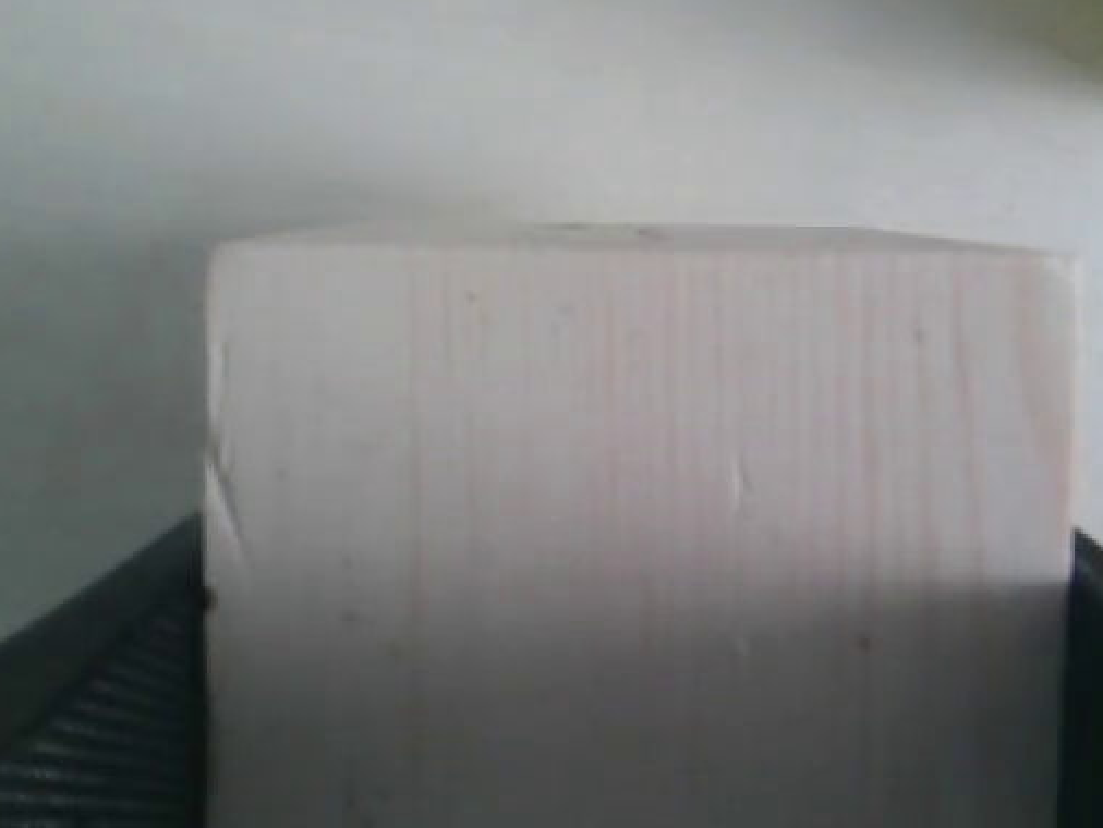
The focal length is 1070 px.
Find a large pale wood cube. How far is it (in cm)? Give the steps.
Location: (635, 548)
Opposite edges: (208, 546), (1069, 546)
Apparent span = 1069 - 208 = 861 px
Physical span ≈ 6.8 cm
Depth = focal length · physical span / apparent span = 1070 · 6.8 / 861 = 8.5 cm
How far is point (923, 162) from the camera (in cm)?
21.3
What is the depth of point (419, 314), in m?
0.084
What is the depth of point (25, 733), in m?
0.066
